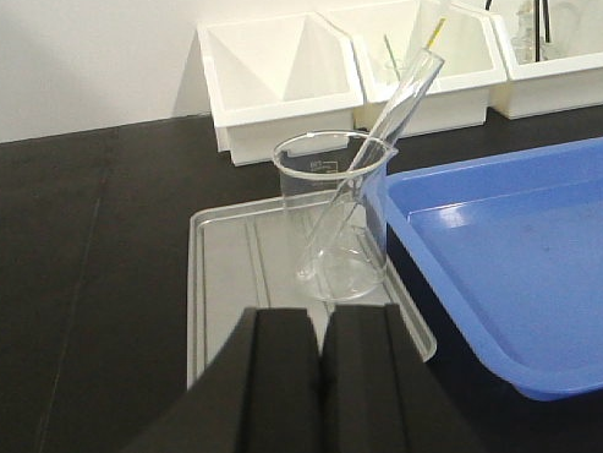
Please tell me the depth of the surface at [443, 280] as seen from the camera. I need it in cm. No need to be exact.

37 cm

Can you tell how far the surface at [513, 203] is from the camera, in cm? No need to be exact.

50 cm

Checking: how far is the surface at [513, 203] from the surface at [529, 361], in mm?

189 mm

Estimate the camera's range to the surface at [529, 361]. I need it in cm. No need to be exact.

34 cm

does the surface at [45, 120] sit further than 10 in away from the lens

Yes

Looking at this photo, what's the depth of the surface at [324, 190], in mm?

362 mm

